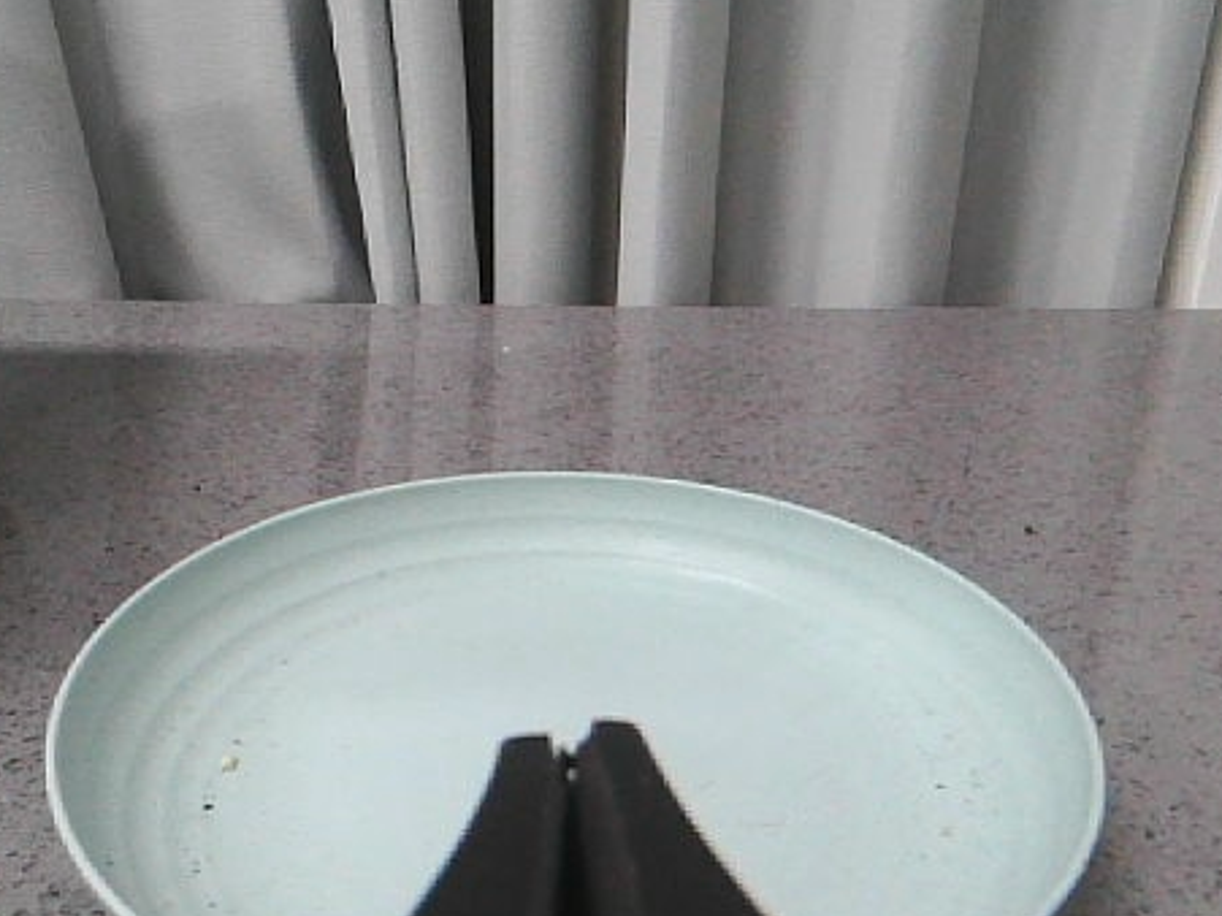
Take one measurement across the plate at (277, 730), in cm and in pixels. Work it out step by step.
Real span ≈ 19.1 cm
Opposite edges: (47, 767), (1098, 748)
Span in the image = sqrt((1098 - 47)^2 + (767 - 748)^2) = 1051 px
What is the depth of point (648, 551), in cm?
35.0
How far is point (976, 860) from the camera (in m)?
0.252
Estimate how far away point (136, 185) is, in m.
0.623
